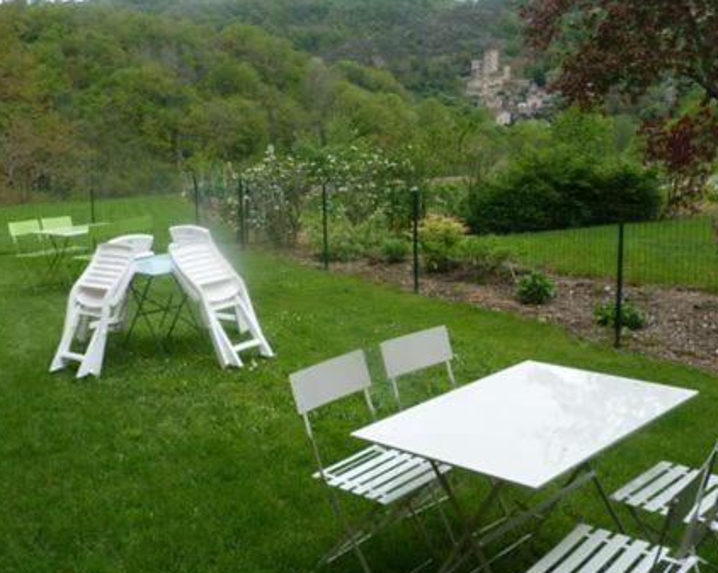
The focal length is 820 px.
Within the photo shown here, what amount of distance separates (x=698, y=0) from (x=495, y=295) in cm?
434

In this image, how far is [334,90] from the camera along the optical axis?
38103 millimetres

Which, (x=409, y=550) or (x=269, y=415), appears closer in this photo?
(x=409, y=550)

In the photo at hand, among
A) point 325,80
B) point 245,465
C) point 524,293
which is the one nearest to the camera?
point 245,465

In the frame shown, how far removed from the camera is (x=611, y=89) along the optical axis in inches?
430

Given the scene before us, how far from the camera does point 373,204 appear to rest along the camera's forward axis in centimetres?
1312

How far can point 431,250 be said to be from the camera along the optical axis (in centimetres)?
1021

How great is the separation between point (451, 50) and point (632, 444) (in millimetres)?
41271

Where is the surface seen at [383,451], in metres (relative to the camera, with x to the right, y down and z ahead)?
(0.11, 0.76, 3.81)

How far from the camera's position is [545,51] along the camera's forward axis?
10797mm

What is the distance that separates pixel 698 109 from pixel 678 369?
6421 mm

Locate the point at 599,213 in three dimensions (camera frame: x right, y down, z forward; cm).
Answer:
(410, -126, 1411)

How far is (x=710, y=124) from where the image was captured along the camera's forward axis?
1106cm

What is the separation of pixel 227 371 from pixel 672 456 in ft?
10.4

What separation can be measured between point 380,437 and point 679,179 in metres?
11.6

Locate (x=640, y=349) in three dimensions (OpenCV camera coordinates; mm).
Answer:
(2311, 511, 6878)

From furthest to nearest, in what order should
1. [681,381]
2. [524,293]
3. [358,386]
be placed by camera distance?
[524,293], [681,381], [358,386]

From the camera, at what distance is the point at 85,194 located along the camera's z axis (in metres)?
25.9

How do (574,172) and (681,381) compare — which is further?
(574,172)

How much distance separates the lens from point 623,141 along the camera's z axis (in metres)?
28.1

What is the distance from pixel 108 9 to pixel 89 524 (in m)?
41.4

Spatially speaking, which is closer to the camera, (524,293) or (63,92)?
(524,293)

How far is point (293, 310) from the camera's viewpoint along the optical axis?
843 cm
